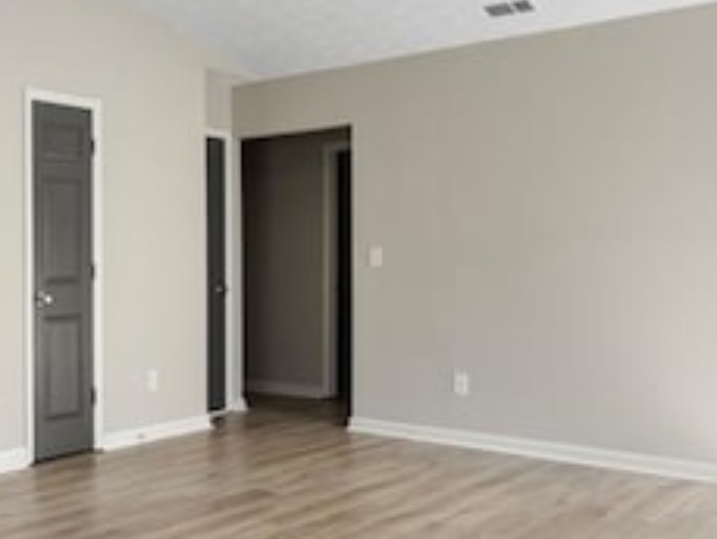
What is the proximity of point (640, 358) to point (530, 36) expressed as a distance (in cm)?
198

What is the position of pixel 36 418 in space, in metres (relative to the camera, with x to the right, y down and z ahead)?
(-1.86, 0.86, 4.96)

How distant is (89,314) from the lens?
5.35 m

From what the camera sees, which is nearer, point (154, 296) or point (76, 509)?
point (76, 509)

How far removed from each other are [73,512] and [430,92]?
3.55m

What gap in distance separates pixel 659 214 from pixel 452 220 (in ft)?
3.92

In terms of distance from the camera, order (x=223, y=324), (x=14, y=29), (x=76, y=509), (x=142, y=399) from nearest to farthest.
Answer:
(x=76, y=509) < (x=14, y=29) < (x=142, y=399) < (x=223, y=324)

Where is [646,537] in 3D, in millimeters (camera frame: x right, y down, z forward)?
(1157, 1133, 4189)

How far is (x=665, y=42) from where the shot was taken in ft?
17.8

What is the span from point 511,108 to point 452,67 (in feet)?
1.58

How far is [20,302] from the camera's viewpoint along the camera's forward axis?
486 centimetres

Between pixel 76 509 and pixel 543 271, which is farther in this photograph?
pixel 543 271

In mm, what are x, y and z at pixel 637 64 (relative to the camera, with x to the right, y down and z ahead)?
(1461, -1131, 5512)

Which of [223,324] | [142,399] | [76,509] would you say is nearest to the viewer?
[76,509]

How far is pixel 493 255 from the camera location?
594 cm

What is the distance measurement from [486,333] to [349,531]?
7.27ft

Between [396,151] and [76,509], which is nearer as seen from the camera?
[76,509]

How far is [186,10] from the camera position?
570 centimetres

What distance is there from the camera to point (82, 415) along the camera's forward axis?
5.29 meters

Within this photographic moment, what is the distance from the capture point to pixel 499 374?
5900mm

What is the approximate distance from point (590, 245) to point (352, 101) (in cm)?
189

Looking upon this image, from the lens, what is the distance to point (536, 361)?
5774 mm

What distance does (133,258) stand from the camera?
567cm
